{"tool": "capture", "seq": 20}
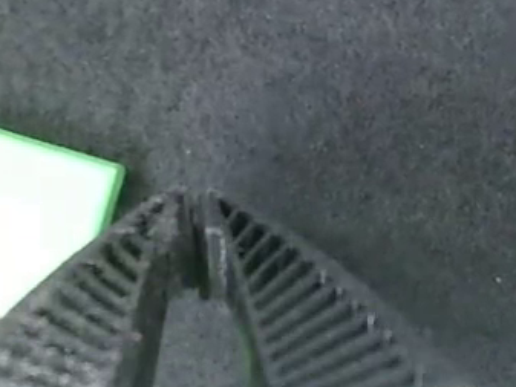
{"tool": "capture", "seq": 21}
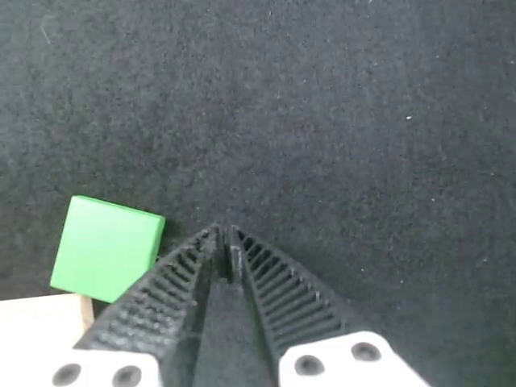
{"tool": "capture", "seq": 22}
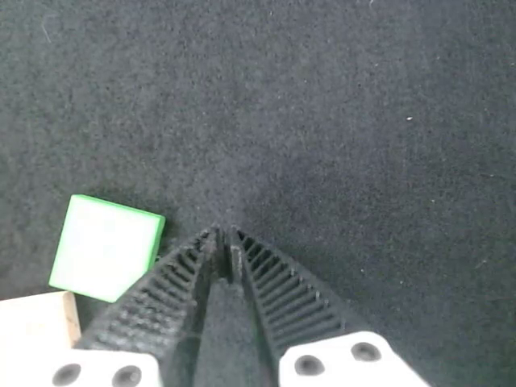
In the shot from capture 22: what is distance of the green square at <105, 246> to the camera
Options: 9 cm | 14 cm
14 cm

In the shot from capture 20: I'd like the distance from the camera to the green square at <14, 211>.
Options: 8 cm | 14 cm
14 cm

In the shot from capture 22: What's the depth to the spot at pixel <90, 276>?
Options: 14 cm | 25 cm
14 cm

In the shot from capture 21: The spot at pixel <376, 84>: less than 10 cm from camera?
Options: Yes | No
No

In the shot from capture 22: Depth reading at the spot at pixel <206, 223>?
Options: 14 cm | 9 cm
14 cm

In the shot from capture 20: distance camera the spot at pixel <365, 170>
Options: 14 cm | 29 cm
14 cm

